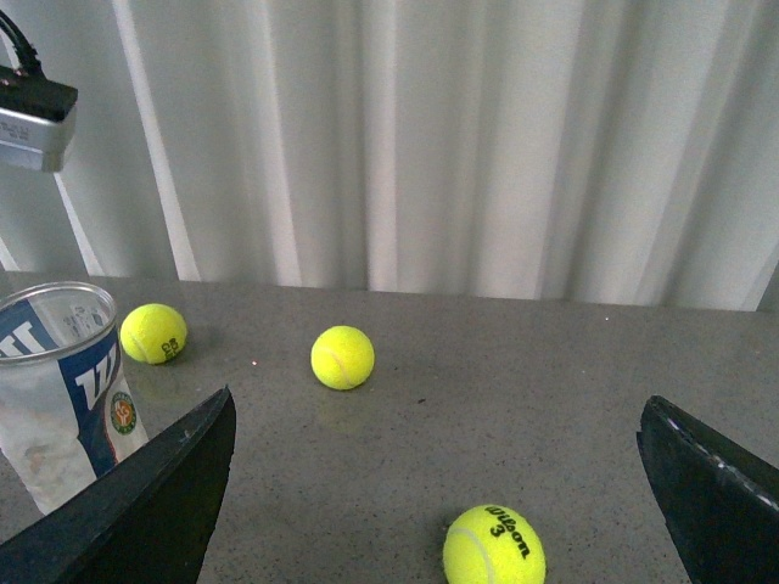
- TCP to the can at x=67, y=389 along tool axis: 11.4 cm.
- the can at x=67, y=389 lateral position vs fingertips: Left: 17.4 cm.
